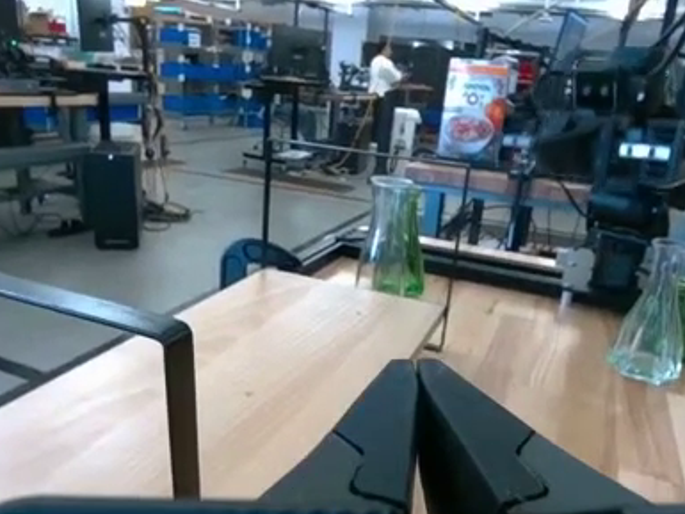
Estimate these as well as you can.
Prompt: Is point column 52, row 114 in excess of 500 cm from the lens? (yes/no)
Response: no

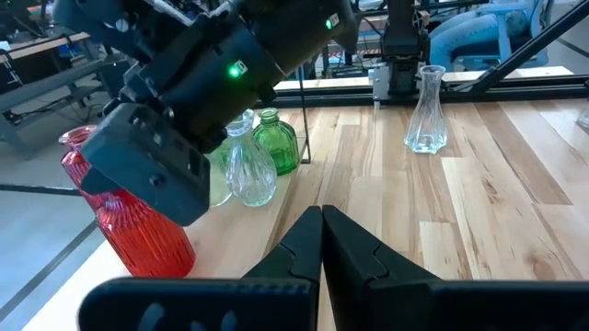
Prompt: Is point column 110, row 240 in excess of 50 cm from the lens? (yes/no)
Response: no

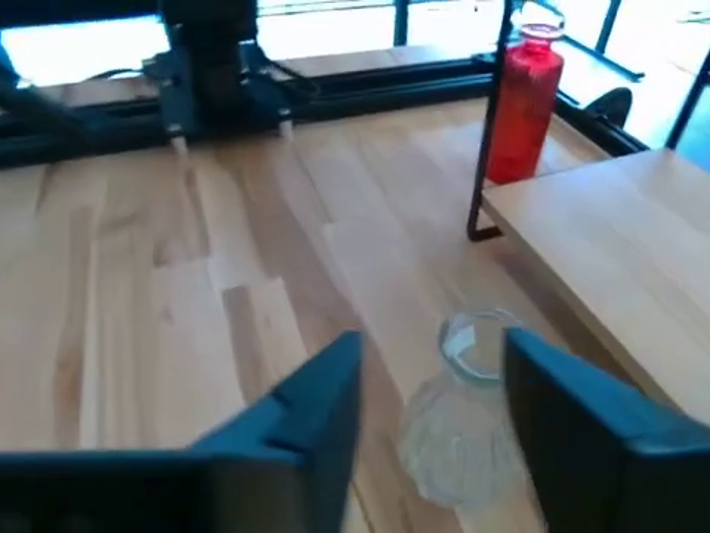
Prompt: Is point column 444, row 508 in excess of 10 cm from the lens? (yes/no)
Response: yes

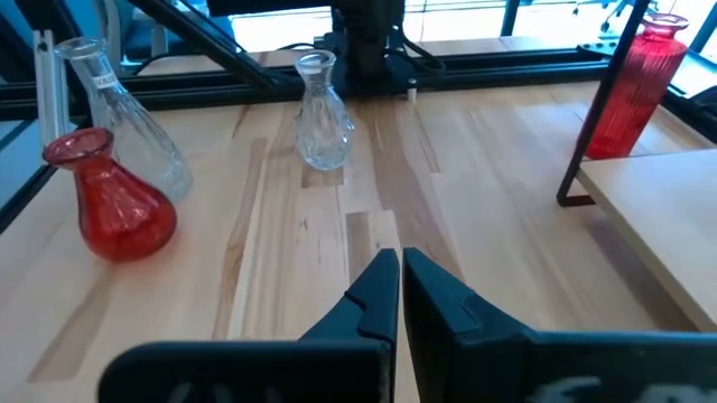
Prompt: Is point column 212, row 307 in excess of 12 cm from the lens? (yes/no)
Response: yes

